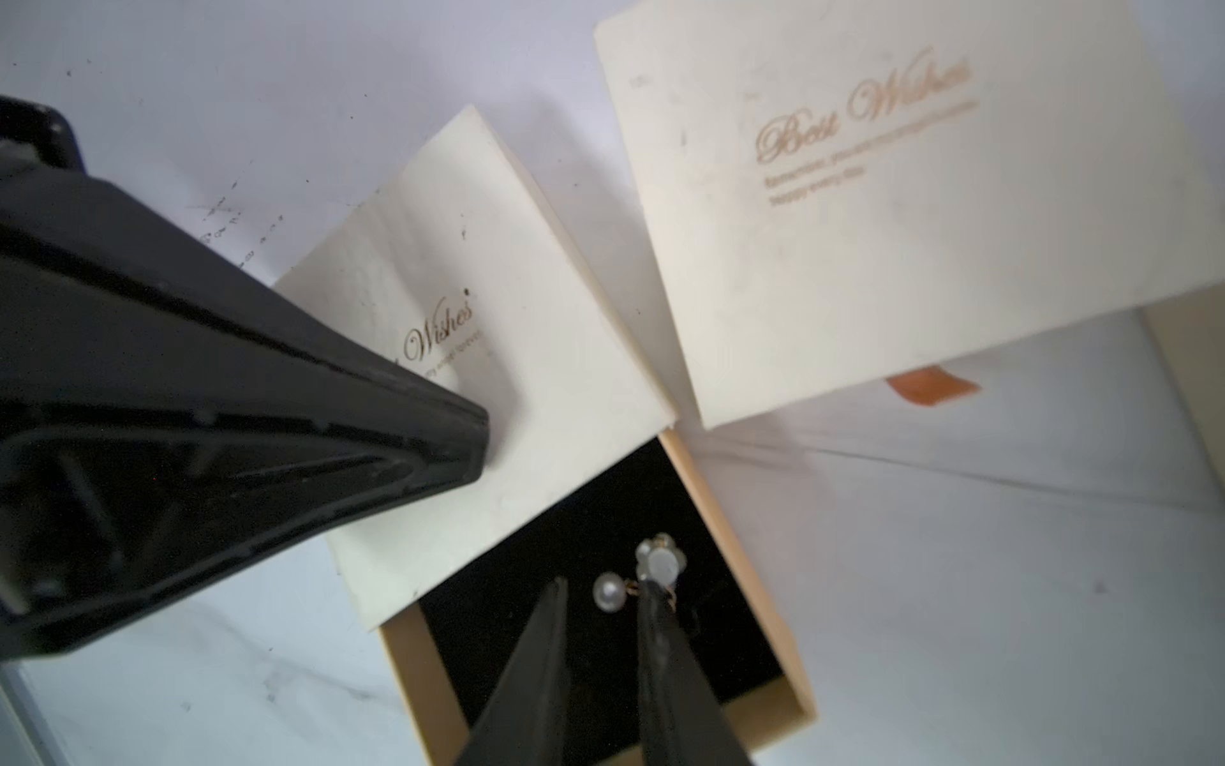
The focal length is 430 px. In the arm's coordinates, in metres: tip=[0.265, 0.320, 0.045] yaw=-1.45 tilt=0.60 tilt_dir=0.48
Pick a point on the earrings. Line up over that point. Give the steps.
Earrings: pixel (658, 564)
Where the gripper would land: (609, 600)
Offset right in the image ≈ 0.011 m
Offset up in the image ≈ 0.010 m
Image right, in the arm's axes = (cos(yaw), sin(yaw)) = (cos(-1.45), sin(-1.45)) = (0.121, -0.993)
Image up, in the arm's axes = (-sin(yaw), cos(yaw)) = (0.993, 0.121)
Move = offset right × image right + offset up × image up = 0.011 × (0.121, -0.993) + 0.010 × (0.993, 0.121) = (0.011, -0.010) m
New position = tip + move = (0.265, 0.320) + (0.011, -0.010) = (0.276, 0.310) m
Distance to move = √(0.011² + (-0.010)²) = 0.015 m
Lined up to begin with (within 0.02 m)? 0.015 < 0.02, so yes
